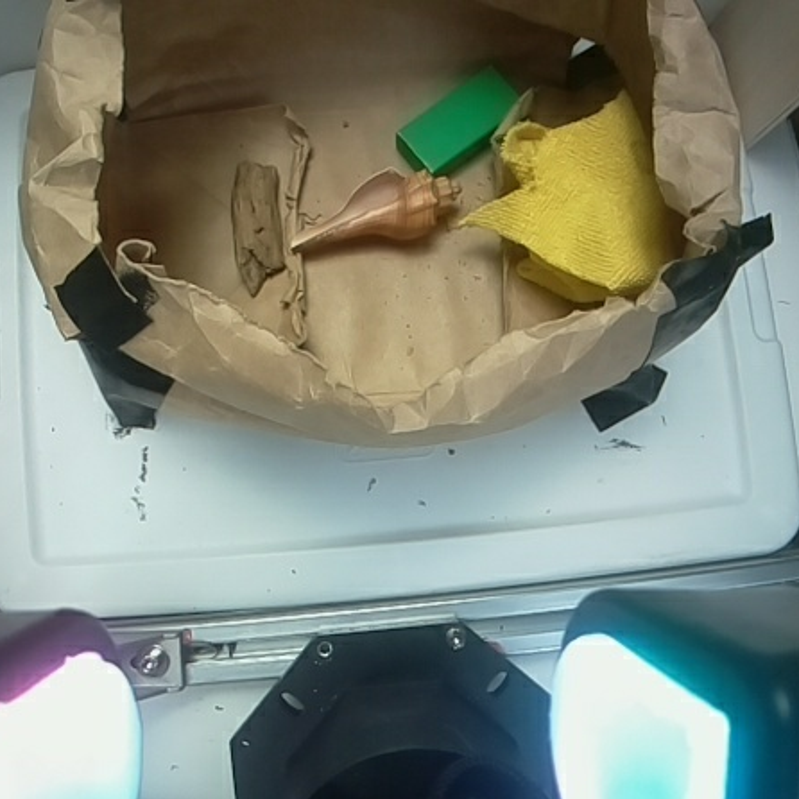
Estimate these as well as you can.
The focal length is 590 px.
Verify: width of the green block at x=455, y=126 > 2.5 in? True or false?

false

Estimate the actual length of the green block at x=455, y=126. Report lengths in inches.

Maybe 2.4 in.

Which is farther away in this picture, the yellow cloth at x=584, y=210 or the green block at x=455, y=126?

The farther one is the green block.

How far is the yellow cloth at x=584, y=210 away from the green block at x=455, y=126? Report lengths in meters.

0.084 m or so.

